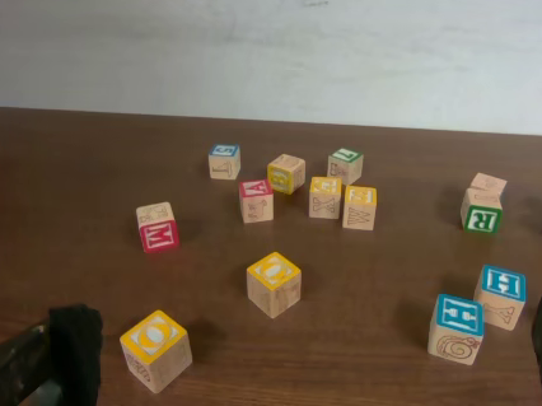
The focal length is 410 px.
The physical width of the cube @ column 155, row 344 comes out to 4.0 cm.
